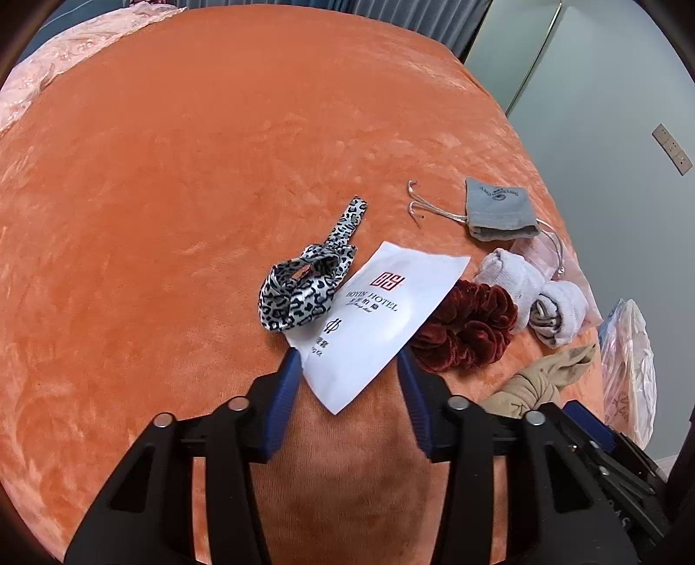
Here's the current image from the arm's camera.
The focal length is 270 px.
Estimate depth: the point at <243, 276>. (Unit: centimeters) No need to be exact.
15 centimeters
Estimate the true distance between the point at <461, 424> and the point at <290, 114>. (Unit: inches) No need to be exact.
12 inches
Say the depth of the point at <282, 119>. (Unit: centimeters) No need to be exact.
23 centimeters
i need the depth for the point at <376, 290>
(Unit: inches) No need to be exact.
5 inches
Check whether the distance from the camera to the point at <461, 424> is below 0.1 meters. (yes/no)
yes
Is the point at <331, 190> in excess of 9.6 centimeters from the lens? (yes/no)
yes
